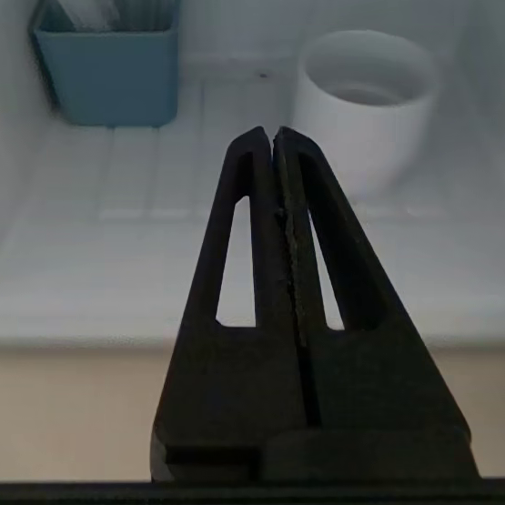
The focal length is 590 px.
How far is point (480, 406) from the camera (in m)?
0.319
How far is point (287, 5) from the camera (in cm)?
41.7
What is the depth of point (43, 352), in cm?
34.5
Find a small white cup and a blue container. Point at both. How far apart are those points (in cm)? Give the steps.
Small white cup: at (368, 75), depth ≈ 32.9 cm
Blue container: at (109, 70), depth ≈ 35.5 cm
Difference in the image plane ≈ 15.0 cm
Depth difference = 35.5 − 32.9 = 2.6 cm
Total distance = √(difference in the image plane² + depth difference²) = √(15.0² + 2.6²) = 15.2 cm
